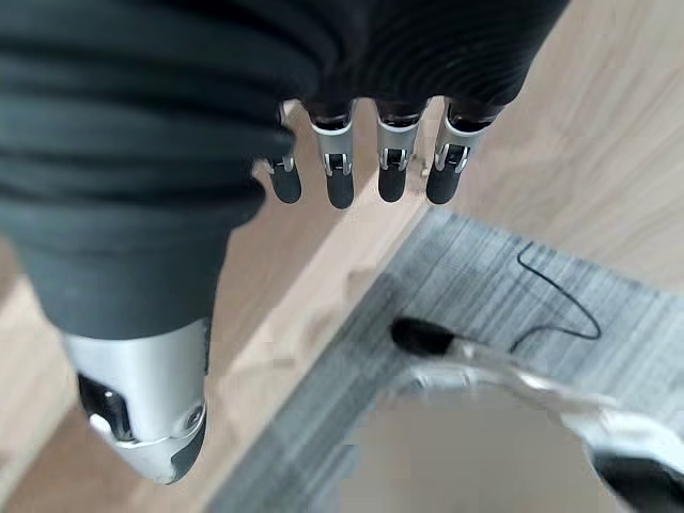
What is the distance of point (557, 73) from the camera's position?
0.272 m

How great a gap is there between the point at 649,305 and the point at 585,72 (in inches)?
20.10

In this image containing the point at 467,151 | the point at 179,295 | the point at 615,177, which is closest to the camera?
the point at 179,295

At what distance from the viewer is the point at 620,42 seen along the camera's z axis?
228 millimetres

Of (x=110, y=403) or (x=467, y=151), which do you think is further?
(x=467, y=151)

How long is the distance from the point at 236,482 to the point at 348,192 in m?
0.685

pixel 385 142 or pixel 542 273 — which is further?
pixel 542 273

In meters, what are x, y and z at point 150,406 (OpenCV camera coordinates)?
(-0.035, 0.027, 0.068)

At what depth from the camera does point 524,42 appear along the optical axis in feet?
0.227

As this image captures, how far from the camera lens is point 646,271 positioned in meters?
0.493

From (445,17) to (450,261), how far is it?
0.625m

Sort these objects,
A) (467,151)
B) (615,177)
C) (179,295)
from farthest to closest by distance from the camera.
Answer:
(615,177) → (467,151) → (179,295)

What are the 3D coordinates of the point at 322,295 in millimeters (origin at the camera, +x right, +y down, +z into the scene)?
(-8, 43, 611)

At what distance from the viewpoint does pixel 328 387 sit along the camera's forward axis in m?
0.650

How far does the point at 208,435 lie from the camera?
0.616 m

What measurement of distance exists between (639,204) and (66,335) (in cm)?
50.3

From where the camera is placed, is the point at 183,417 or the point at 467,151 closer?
the point at 183,417

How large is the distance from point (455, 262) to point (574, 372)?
0.875ft

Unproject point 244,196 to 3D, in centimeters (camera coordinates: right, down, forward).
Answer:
(-1.5, -1.4, 6.1)

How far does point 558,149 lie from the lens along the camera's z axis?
348 millimetres

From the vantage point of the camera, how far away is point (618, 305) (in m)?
0.579

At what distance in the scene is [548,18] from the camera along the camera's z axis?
2.51 inches

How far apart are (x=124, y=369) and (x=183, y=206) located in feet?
0.113
